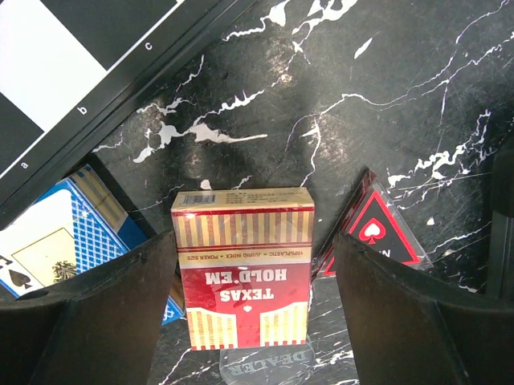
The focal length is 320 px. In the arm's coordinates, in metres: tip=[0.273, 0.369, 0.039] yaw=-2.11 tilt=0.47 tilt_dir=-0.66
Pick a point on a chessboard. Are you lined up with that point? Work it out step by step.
Chessboard: at (81, 62)
Spot straight below the gripper: (254, 237)
Gap right in the image ≈ -0.062 m
Gap up in the image ≈ 0.076 m
Image right, in the arm's axes = (cos(yaw), sin(yaw)) = (cos(-2.11), sin(-2.11)) = (-0.513, -0.858)
Image up, in the arm's axes = (-sin(yaw), cos(yaw)) = (0.858, -0.513)
Move = gap right × image right + gap up × image up = -0.062 × (-0.513, -0.858) + 0.076 × (0.858, -0.513) = (0.097, 0.014) m
New position = tip + move = (0.273, 0.369) + (0.097, 0.014) = (0.370, 0.383) m
Distance to move = √(0.097² + 0.014²) = 0.098 m
Lined up (within 0.02 m)? 0.098 ≥ 0.02, so no
